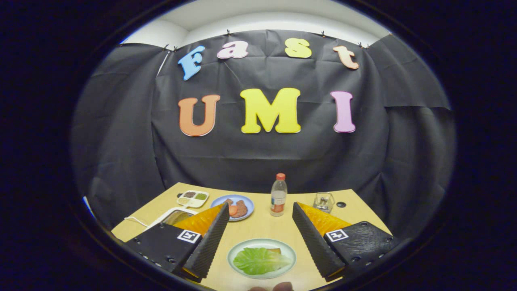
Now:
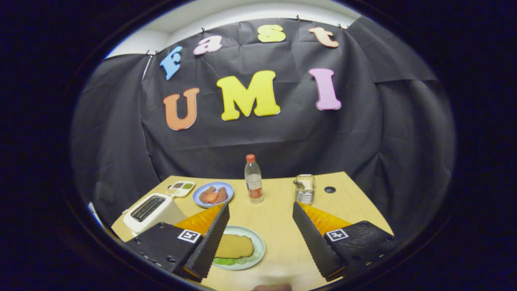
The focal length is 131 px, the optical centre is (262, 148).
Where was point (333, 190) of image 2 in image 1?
[344, 204]
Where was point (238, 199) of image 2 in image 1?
[258, 212]
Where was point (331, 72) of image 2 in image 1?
[350, 95]
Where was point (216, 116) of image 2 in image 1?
[235, 128]
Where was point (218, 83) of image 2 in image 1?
[242, 94]
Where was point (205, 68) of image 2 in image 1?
[229, 75]
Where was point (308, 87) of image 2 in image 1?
[328, 109]
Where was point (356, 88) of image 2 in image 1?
[368, 112]
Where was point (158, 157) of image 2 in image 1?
[165, 161]
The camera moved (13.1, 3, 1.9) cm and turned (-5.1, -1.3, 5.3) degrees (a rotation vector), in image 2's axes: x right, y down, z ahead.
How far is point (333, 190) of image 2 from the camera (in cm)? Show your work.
In image 1: (344, 204)
Lens distortion: too large to triangulate
Estimated depth ≈ 49.1 cm
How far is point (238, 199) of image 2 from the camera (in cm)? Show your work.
In image 1: (258, 212)
Lens distortion: too large to triangulate
Estimated depth ≈ 55.1 cm
